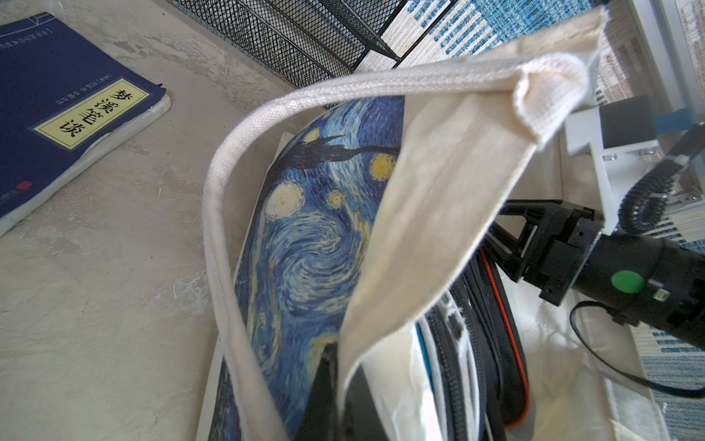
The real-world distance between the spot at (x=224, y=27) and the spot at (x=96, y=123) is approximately 24.1 cm.
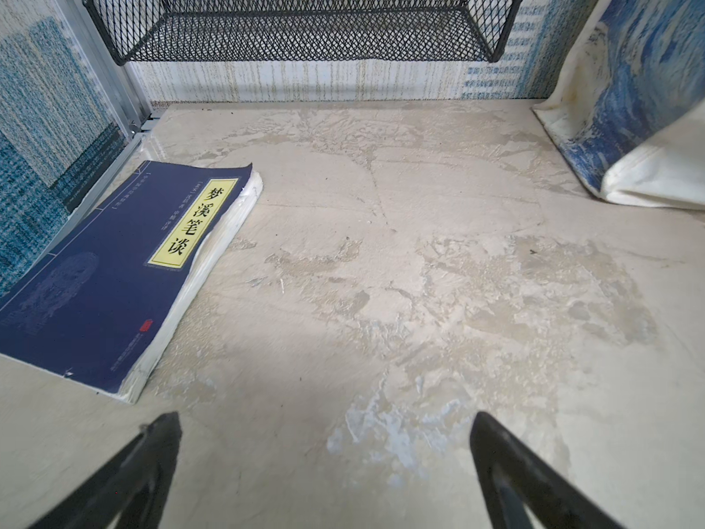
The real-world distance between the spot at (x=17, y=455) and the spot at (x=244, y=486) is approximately 12.2 cm.
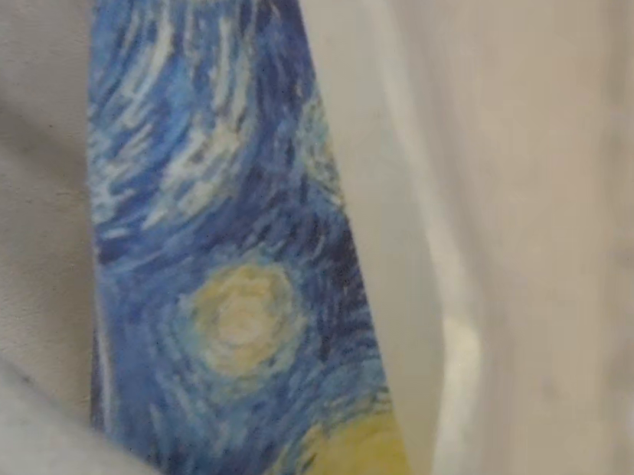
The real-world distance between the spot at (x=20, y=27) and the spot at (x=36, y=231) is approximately 7.7 cm.
